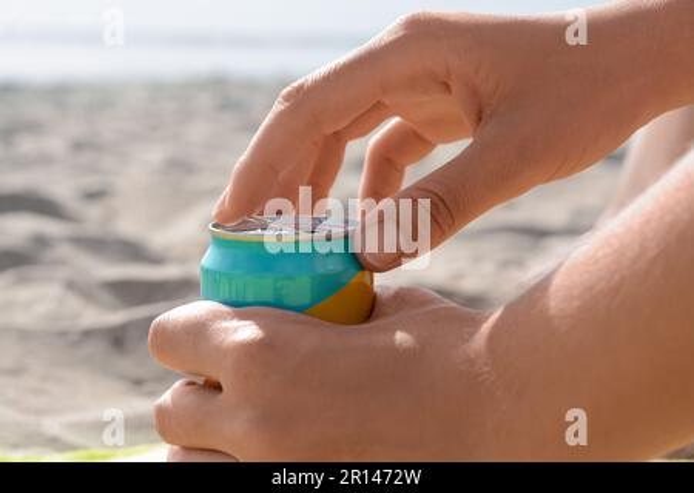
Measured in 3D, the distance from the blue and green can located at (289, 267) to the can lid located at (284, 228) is 0.024 metres.
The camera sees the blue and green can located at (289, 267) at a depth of 0.607 metres.
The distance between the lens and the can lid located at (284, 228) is 0.626 metres.
